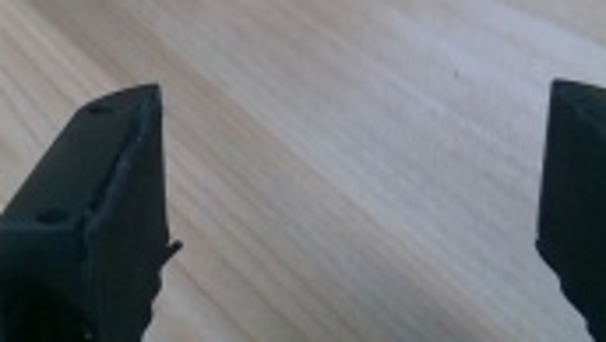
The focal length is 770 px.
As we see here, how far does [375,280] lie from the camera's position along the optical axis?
0.447 feet

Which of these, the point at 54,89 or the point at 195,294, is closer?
the point at 195,294

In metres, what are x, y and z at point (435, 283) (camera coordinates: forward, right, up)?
(0.135, 0.023, -0.019)

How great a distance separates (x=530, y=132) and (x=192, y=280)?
0.068 m

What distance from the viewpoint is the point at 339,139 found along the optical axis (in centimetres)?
14.8

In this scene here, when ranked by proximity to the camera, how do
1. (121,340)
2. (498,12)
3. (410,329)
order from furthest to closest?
1. (498,12)
2. (410,329)
3. (121,340)

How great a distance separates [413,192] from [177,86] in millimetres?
53

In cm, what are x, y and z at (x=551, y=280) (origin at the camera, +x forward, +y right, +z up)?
(13.3, 4.2, -1.8)

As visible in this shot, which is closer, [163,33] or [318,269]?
[318,269]

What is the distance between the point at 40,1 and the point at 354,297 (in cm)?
9.8

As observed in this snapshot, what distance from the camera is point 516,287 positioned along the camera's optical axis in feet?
0.437

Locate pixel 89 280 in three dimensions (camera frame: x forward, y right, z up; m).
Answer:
(0.069, -0.019, -0.010)

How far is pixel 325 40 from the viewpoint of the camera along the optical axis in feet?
0.518

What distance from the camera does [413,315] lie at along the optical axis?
133mm

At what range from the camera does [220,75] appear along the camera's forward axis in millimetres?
157

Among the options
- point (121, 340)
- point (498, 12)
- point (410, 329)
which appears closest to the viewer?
point (121, 340)

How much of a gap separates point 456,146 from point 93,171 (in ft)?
0.274

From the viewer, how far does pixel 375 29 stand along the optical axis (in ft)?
0.517

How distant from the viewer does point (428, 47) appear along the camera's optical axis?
0.154m

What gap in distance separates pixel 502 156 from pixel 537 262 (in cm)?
2.0

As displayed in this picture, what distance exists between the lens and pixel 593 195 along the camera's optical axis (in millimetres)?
86

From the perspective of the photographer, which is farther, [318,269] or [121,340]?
[318,269]
